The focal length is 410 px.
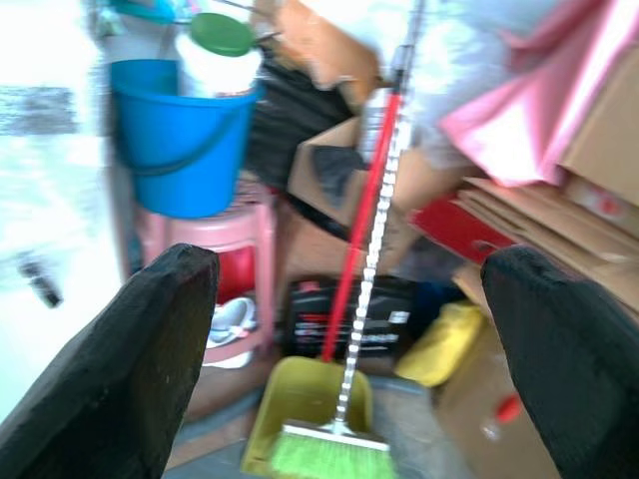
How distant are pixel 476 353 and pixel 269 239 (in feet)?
1.668

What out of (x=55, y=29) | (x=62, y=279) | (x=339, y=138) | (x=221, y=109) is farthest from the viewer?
(x=339, y=138)

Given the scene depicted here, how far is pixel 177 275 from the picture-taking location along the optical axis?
7.7 cm

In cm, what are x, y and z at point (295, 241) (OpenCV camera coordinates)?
(-6.2, 2.0, 101.9)

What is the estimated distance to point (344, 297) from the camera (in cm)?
87.2

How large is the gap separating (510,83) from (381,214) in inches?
12.82

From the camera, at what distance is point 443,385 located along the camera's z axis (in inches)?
37.48

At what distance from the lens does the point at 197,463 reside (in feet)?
2.829

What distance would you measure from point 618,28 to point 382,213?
449 millimetres

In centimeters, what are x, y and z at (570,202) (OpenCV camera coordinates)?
(38.6, -4.9, 63.0)

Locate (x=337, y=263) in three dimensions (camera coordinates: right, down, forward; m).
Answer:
(0.045, 0.074, 1.019)

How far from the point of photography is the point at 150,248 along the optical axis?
0.849m

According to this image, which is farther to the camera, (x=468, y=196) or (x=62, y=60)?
(x=468, y=196)

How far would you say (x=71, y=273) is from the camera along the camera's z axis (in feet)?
1.738

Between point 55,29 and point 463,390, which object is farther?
point 463,390

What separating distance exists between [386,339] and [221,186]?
21.94 inches

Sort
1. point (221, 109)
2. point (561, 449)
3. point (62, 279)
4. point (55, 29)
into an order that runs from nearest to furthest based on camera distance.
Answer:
point (561, 449) < point (55, 29) < point (62, 279) < point (221, 109)

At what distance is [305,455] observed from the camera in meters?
0.819

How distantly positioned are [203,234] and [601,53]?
2.409ft

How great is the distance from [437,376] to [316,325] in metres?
0.304

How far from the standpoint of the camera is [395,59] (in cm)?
79.7

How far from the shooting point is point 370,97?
0.989 meters

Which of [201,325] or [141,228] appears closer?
[201,325]
